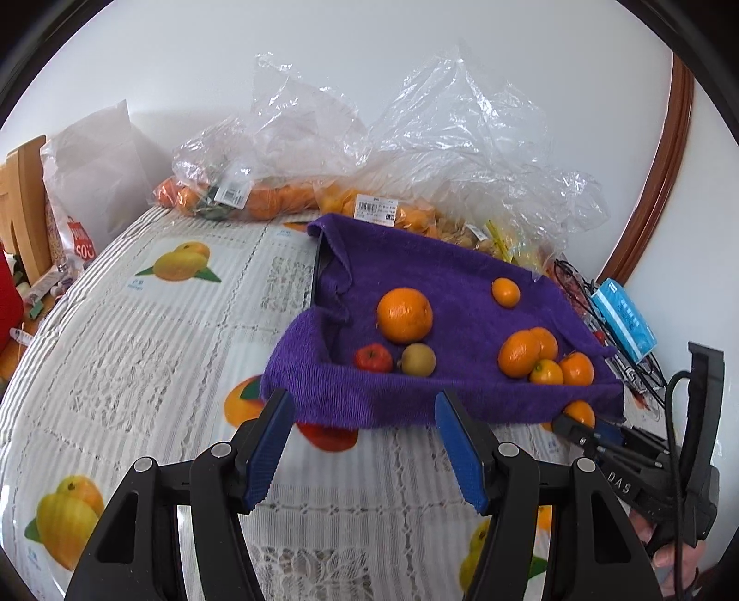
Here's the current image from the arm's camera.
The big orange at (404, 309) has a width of 4.3 centimeters.
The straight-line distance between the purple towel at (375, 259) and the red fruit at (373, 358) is 14.8 centimeters.
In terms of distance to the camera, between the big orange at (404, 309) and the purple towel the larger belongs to the purple towel.
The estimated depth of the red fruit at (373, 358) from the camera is 18.2 centimeters.
